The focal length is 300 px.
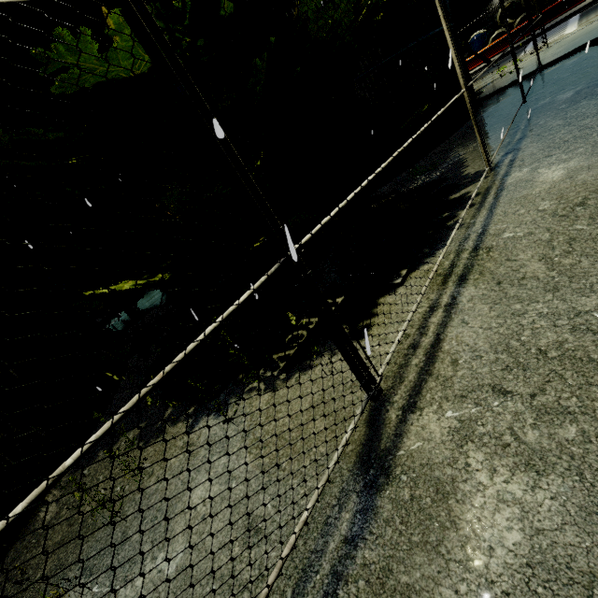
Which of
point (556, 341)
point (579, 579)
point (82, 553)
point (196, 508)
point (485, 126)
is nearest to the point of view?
point (579, 579)

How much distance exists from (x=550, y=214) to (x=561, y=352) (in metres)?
2.21

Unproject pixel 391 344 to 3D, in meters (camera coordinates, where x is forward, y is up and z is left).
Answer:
(3.10, -0.47, -0.95)

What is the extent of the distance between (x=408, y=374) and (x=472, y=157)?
6.48m

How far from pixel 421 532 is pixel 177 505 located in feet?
7.54

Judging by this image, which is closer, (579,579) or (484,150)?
(579,579)

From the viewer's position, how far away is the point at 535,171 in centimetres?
456

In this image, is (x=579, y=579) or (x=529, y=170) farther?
(x=529, y=170)

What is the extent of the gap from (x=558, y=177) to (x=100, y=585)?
680 cm

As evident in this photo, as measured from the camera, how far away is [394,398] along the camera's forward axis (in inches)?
99.1

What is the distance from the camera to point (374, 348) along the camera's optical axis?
319cm

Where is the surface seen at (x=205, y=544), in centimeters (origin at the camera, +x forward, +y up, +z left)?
(235, -193, 74)

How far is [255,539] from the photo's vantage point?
85.0 inches

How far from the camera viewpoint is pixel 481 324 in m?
2.73

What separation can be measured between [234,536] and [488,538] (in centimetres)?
173

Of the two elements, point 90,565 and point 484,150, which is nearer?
point 90,565

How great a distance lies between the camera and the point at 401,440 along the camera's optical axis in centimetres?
218

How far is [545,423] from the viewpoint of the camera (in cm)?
181

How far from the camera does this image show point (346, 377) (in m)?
3.06

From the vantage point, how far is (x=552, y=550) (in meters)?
1.38

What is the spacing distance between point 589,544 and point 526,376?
3.30 ft

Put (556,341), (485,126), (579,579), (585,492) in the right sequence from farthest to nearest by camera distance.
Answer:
(485,126) > (556,341) > (585,492) > (579,579)

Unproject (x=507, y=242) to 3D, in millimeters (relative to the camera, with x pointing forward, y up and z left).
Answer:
(3539, 669, -2472)
